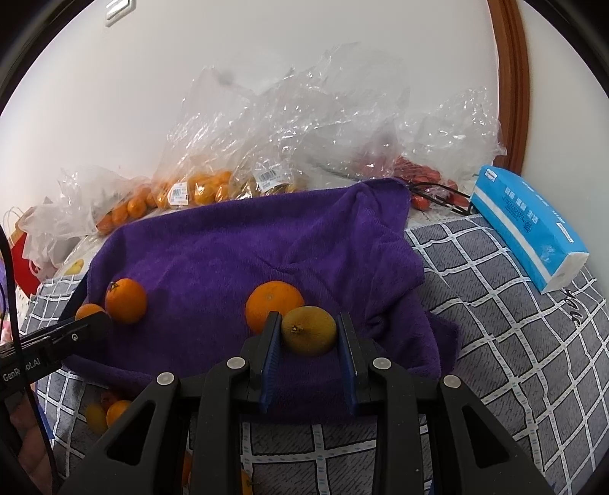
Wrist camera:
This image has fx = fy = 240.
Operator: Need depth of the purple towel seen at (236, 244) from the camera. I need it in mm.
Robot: 232 millimeters
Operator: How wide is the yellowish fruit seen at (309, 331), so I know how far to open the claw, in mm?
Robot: 24 millimeters
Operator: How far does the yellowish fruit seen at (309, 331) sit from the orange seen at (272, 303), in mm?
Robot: 51 millimeters
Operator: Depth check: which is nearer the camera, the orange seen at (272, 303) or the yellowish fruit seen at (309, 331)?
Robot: the yellowish fruit
